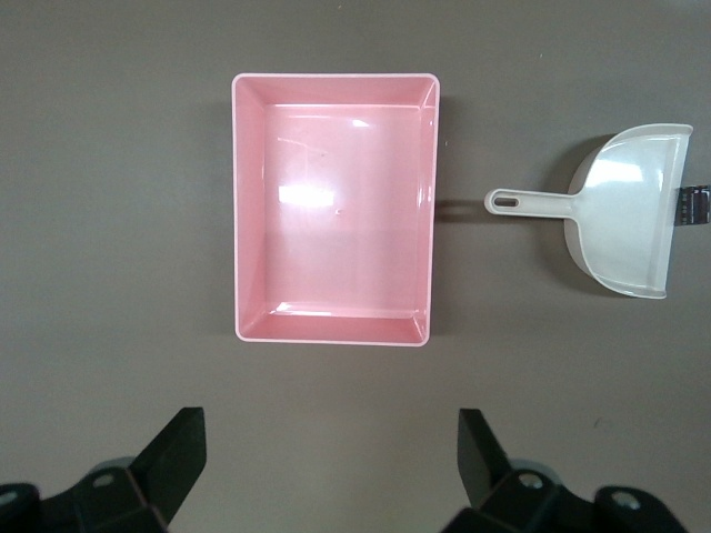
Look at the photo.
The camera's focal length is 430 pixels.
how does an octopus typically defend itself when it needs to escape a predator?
It can squirt a cloud of ink to confuse the predator while it jets away.
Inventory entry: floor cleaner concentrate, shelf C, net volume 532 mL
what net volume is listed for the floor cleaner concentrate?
532 mL
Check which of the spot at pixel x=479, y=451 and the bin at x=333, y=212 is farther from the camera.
The bin at x=333, y=212.
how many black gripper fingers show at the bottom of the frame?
two fingers
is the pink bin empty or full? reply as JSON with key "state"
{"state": "empty"}
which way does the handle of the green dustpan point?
The dustpan is white, not green, and its handle points left.
